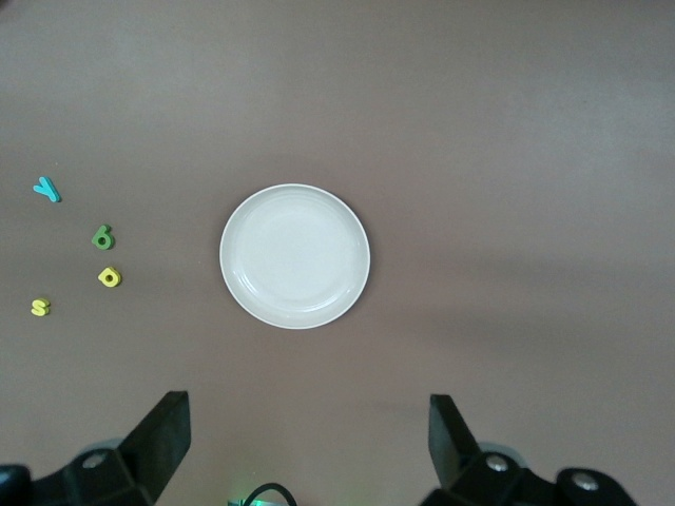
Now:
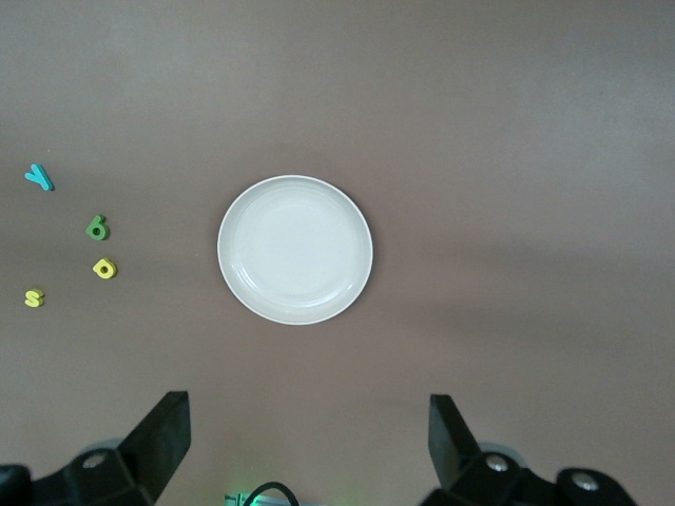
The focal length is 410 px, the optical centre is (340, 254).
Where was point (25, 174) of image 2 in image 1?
[34, 186]
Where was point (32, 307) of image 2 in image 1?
[38, 316]
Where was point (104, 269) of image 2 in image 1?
[110, 277]
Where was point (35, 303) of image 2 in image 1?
[41, 311]
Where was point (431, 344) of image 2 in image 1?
[429, 346]
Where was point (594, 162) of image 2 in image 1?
[580, 168]
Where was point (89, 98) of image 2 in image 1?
[95, 113]
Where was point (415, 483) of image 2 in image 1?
[415, 485]
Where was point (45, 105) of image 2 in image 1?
[54, 120]
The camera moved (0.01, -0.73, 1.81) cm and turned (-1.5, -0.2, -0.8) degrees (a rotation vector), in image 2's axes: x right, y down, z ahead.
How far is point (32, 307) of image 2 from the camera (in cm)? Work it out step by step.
Same point in image 1: (38, 316)
Lens distortion: small
Corrected for the turn = (38, 316) rotated by (1.5, 0.2, 0.8) degrees = (40, 301)
Parallax in x = 40 − 32 = 8 px, too small to triangulate
Depth by eye ≈ 58.6 cm
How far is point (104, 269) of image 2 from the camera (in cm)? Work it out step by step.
Same point in image 1: (110, 277)
Lens distortion: small
Corrected for the turn = (110, 277) rotated by (1.5, 0.2, 0.8) degrees = (112, 263)
Parallax in x = 112 − 104 = 8 px, too small to triangulate
Depth by eye ≈ 56.5 cm
